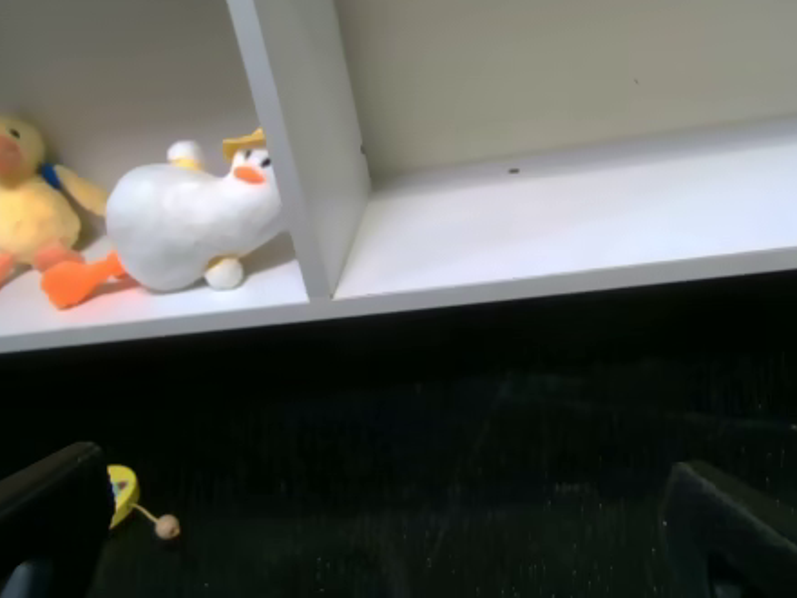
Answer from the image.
Which way, left or right, should the white goose plush at (189,218) be dragged across the image to reach the yellow duck plush at (8,203)?
Answer: left
Does forward motion of 100 millimeters put the gripper's fingertips on the near side of the point level with the yellow duck plush at (8,203)? (Y/N)
Answer: Y
